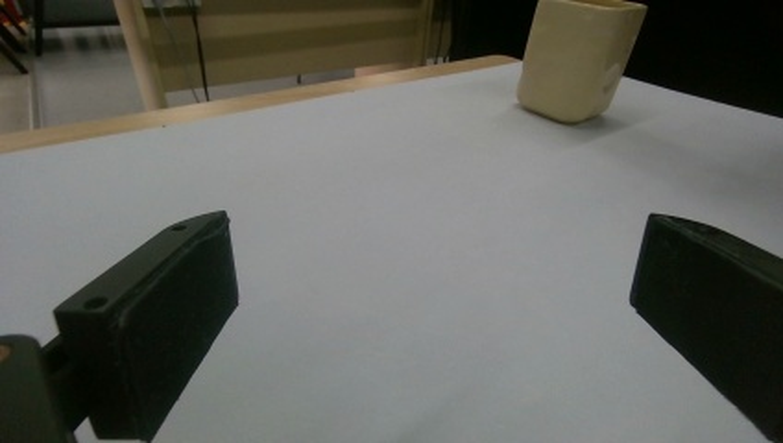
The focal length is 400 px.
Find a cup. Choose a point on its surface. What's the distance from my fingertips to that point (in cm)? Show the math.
Where the fingertips would meet: pixel (427, 228), depth ≈ 11.2 cm
Cup: pixel (582, 30), depth ≈ 36.7 cm
Forward = object depth - fingertip depth = 36.7 - 11.2 = 25.5 cm
Right of the fingertips ≈ 16.6 cm
Down from the fingertips ≈ -17.8 cm
Straight-line distance = sqrt(forward^2 + right^2 + down^2) = sqrt(25.5^2 + 16.6^2 + (-17.8)^2) = 35.3 cm
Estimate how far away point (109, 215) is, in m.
0.246
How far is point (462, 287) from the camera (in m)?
0.218
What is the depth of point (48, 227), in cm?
23.2
